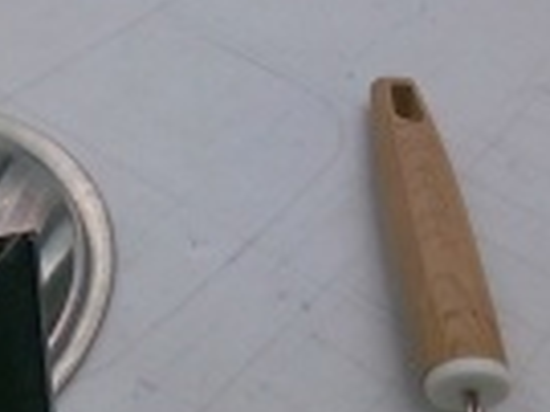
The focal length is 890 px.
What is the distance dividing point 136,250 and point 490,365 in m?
0.101

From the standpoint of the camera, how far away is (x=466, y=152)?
11.08 inches

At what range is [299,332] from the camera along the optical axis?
226mm

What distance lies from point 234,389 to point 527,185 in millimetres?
117

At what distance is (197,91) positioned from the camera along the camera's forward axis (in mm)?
296

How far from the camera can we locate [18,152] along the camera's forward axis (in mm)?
264

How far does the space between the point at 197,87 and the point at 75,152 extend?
5.0 cm

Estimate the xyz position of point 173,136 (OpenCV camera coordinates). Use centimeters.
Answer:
(-3.2, -2.1, 27.9)

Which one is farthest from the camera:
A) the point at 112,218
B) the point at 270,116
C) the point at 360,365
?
the point at 270,116

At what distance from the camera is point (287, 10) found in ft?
1.100

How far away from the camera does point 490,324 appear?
0.208 meters

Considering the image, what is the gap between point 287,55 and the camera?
1.029 ft

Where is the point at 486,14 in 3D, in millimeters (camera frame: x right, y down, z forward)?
(82, -73, 342)

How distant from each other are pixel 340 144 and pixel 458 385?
0.103 metres

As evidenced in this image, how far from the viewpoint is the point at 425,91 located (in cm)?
30.4

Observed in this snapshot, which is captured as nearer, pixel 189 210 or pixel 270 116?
pixel 189 210

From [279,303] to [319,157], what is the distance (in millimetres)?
61

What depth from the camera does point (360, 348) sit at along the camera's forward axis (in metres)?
0.224

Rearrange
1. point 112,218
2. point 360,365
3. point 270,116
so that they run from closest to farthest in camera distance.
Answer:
point 360,365 → point 112,218 → point 270,116

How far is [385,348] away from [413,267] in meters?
0.022

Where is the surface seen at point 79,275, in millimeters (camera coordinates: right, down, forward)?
(-51, 18, 232)

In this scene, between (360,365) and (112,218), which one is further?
(112,218)

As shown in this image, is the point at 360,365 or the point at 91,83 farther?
the point at 91,83
